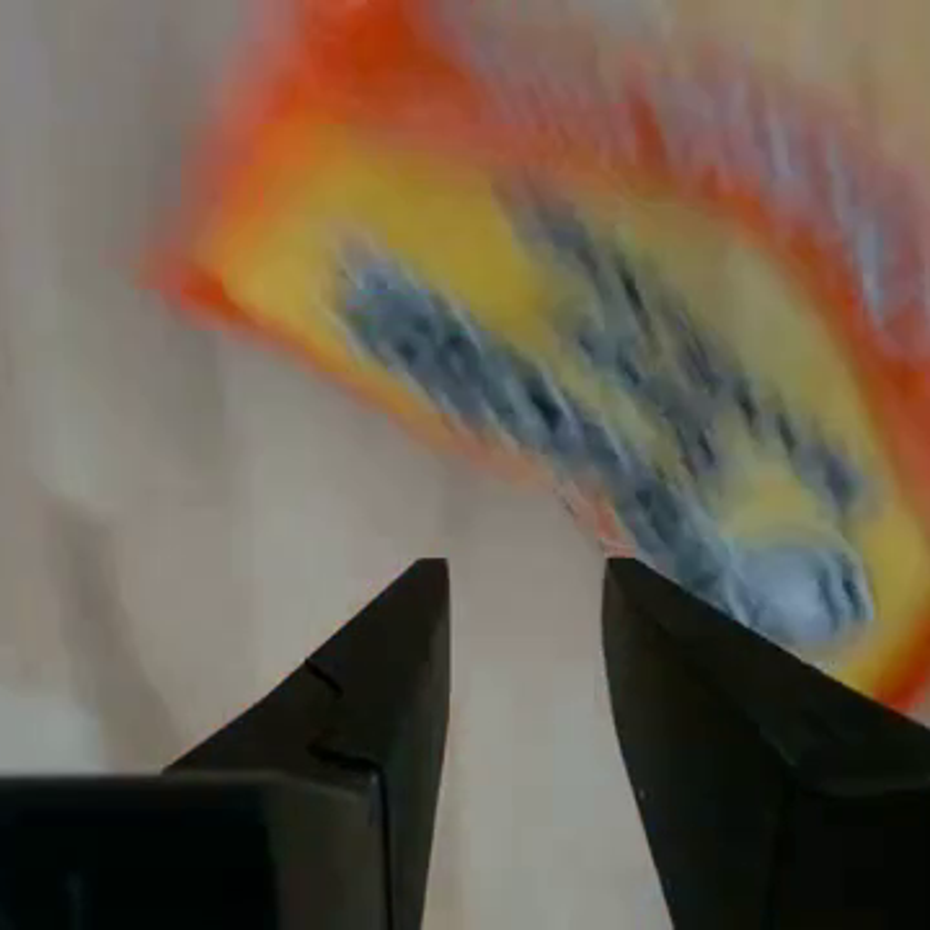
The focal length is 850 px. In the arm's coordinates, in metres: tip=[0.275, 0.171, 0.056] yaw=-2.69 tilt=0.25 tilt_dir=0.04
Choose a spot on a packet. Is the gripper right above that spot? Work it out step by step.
Packet: at (678, 388)
Spot straight below the gripper: (588, 478)
Error right in the image ≈ 0.015 m
Error up in the image ≈ 0.023 m
Image right, in the arm's axes = (cos(yaw), sin(yaw)) = (cos(-2.69), sin(-2.69)) = (-0.900, -0.436)
Image up, in the arm's axes = (-sin(yaw), cos(yaw)) = (0.436, -0.900)
Move = error right × image right + error up × image up = 0.015 × (-0.900, -0.436) + 0.023 × (0.436, -0.900) = (-0.003, -0.027) m
New position = tip + move = (0.275, 0.171) + (-0.003, -0.027) = (0.272, 0.144) m
Distance to move = √((-0.003)² + (-0.027)²) = 0.027 m
Lined up (within 0.02 m)? 0.027 ≥ 0.02, so no
